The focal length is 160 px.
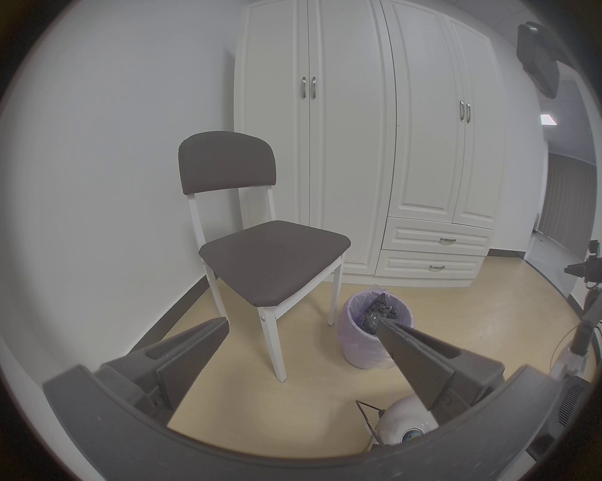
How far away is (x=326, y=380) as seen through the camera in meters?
0.469

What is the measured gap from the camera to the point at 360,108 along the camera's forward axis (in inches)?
22.69

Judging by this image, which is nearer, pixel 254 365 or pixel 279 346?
pixel 279 346

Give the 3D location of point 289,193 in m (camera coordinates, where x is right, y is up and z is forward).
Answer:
(-0.054, 0.244, 0.807)

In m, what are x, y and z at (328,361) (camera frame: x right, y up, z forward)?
(0.107, -0.465, 0.538)

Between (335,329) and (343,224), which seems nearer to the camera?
(335,329)

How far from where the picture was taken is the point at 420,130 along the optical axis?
1.812 ft

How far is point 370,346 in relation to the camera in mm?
397

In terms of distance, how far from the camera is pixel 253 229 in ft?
1.991

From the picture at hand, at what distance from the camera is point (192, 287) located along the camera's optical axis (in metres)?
0.793

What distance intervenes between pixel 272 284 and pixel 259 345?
0.471 metres

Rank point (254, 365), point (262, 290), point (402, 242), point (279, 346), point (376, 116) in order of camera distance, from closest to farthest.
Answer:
point (262, 290) → point (279, 346) → point (254, 365) → point (376, 116) → point (402, 242)

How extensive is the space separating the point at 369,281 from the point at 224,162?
97.2 centimetres

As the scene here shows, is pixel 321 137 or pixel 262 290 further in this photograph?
pixel 321 137

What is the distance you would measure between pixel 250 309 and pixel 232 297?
15.4 centimetres

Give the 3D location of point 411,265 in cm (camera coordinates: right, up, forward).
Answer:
(65.0, -13.8, 83.7)

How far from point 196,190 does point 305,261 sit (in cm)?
39.9

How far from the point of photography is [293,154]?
723 millimetres

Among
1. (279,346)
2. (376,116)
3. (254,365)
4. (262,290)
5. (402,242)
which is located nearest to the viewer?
(262,290)

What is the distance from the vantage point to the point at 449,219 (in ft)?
2.244

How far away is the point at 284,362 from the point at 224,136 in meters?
0.859

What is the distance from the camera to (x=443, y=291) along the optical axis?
0.824m

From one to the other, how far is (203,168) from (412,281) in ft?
3.956
